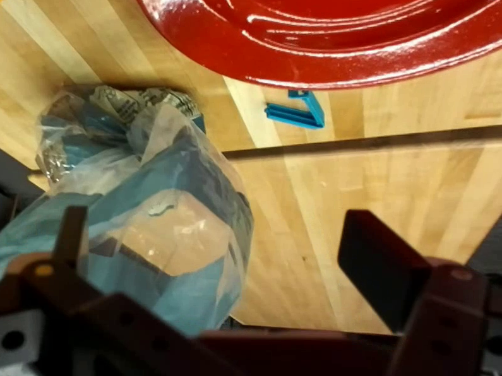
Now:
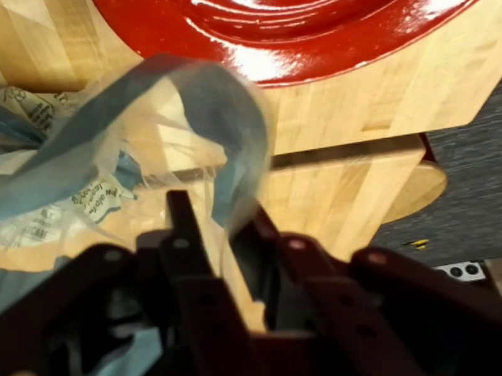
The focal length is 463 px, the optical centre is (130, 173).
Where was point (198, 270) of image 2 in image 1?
on the gripper
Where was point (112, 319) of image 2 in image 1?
on the gripper
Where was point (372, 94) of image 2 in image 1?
[471, 86]
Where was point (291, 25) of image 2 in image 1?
[358, 35]
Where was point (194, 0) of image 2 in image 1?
[252, 20]
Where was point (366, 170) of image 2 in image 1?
[478, 153]
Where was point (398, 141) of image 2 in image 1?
out of view
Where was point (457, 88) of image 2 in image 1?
out of view
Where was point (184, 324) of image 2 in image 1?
on the gripper
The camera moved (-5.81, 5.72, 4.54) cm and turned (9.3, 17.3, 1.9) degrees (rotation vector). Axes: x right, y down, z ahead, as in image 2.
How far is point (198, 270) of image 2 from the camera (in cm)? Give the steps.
Match in image 1: it moves with the camera, so can't triangulate
Estimated depth ≈ 11.4 cm
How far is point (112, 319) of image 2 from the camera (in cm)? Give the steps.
Match in image 1: it moves with the camera, so can't triangulate
Estimated depth ≈ 11.7 cm
